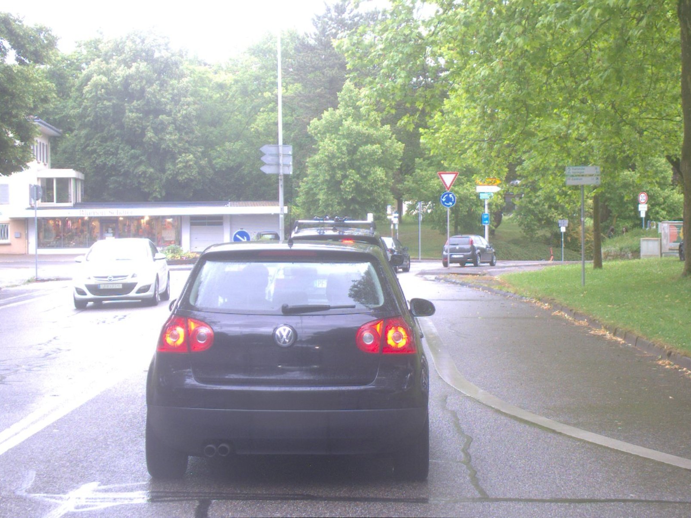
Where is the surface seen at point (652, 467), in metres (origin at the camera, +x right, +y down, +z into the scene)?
(2.09, 1.41, 10.10)

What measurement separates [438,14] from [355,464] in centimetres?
2429

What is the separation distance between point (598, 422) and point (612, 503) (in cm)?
374

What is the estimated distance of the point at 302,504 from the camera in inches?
329

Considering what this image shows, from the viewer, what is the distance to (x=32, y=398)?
13783 millimetres

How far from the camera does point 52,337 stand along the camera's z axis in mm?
22709

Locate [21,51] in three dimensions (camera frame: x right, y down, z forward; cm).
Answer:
(-1020, -650, 4650)

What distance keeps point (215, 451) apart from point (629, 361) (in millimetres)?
10697

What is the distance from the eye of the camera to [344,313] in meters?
9.88

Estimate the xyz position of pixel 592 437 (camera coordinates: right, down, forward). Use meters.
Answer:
(1.91, 1.37, 11.49)

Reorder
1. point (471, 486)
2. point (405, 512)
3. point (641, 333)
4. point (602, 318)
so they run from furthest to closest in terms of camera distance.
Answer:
1. point (602, 318)
2. point (641, 333)
3. point (471, 486)
4. point (405, 512)

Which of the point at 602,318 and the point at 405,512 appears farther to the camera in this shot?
the point at 602,318

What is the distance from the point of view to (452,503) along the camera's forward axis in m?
8.57

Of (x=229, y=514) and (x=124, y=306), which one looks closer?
(x=229, y=514)

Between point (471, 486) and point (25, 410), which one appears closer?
point (471, 486)

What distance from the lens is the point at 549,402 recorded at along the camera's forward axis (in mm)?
13721

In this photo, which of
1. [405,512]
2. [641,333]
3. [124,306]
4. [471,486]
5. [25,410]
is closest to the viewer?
[405,512]

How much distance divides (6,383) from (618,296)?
18878mm

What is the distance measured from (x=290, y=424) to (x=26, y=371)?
908cm

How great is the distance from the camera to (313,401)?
8.35m

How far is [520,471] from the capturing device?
9.71 m

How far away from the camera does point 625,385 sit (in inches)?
617

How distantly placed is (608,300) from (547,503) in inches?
857
